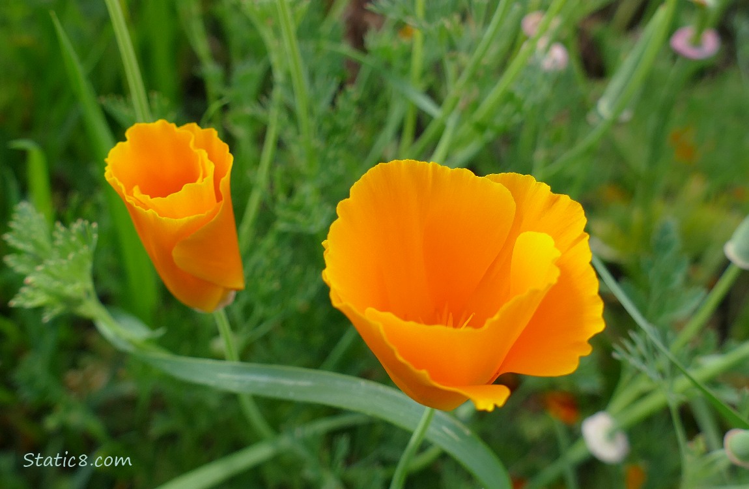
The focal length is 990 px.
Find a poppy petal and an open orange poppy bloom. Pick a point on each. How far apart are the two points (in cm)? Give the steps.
Poppy petal: at (570, 289), depth ≈ 17.8 cm
Open orange poppy bloom: at (462, 280), depth ≈ 19.5 cm
Gap across the image ≈ 1.8 cm
Depth gap = 19.5 − 17.8 = 1.7 cm
Total distance = √(gap across the image² + depth gap²) = √(1.8² + 1.7²) = 2.5 cm
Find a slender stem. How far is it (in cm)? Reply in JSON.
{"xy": [261, 173], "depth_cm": 26.1}
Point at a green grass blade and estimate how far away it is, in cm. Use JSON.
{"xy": [116, 208], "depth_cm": 25.7}
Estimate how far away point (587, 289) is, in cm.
17.5
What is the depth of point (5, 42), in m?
0.336
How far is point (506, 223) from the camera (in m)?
0.185
